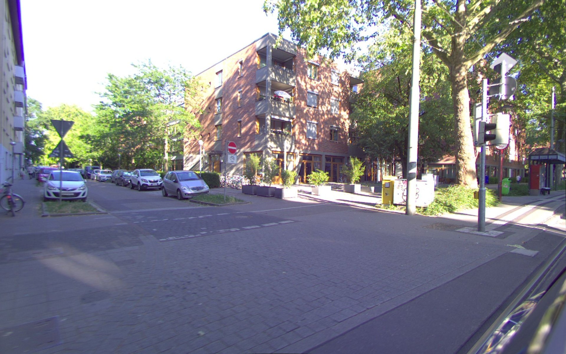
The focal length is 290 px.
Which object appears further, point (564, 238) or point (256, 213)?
point (256, 213)

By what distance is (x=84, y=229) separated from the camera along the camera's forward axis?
736 cm

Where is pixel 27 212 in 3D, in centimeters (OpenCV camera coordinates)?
(-854, 128, 992)

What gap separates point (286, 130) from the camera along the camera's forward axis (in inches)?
1192

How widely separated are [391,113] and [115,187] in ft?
90.1

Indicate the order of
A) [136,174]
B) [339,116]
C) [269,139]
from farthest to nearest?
1. [339,116]
2. [269,139]
3. [136,174]

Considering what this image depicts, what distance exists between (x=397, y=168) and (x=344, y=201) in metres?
34.0

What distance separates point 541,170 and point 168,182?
76.5ft

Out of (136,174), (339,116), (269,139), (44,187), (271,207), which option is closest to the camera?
(271,207)

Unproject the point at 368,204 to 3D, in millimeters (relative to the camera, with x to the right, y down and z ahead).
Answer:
(4137, 1395, 13649)

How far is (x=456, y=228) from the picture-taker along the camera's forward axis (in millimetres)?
7973

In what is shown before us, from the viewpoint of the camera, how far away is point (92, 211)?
402 inches

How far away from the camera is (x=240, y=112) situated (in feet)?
98.7

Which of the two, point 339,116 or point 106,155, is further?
point 106,155

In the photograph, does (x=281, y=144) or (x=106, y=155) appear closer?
(x=281, y=144)

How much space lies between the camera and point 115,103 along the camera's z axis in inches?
1779

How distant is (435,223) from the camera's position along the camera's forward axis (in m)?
8.59

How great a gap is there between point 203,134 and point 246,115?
9623 mm

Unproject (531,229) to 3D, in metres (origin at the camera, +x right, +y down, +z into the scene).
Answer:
(6.76, 1.43, 7.84)

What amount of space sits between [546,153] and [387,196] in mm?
13185

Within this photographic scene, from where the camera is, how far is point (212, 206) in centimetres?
1259

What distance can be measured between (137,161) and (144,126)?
73.3ft

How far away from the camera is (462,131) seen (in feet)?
42.4
